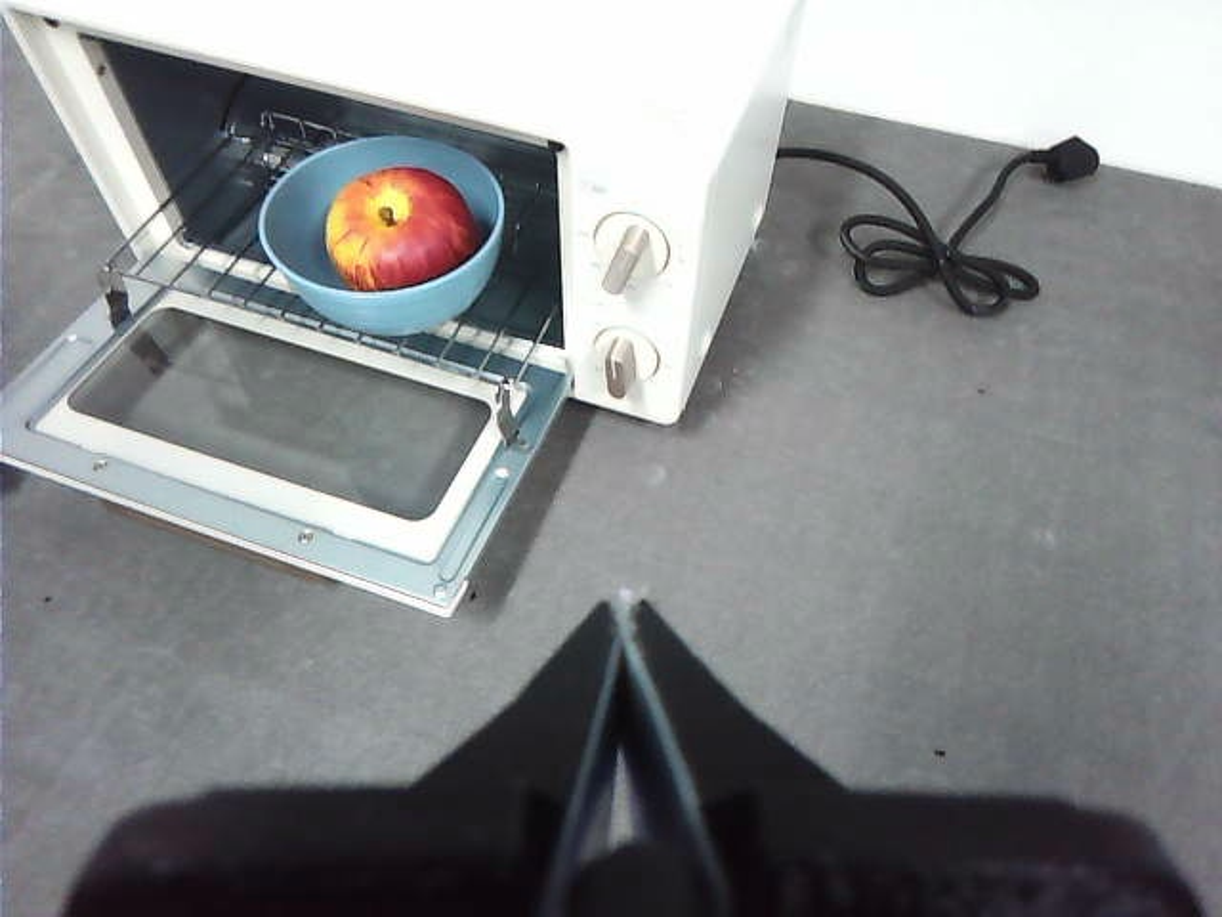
> In this picture, how far from the camera is the bowl? Use centimetres. Just the number.
45.3
> What's the camera's distance to the apple? Use centimetres. Just the number.
41.8
> How wide is the apple, for grasping purposes? Use centimetres. Just the number.
7.0
> How wide is the bowl from the gripper's point of view? Use centimetres. Just the number.
12.2
> Need depth of the oven from the camera. Use centimetres. Just the number.
51.3
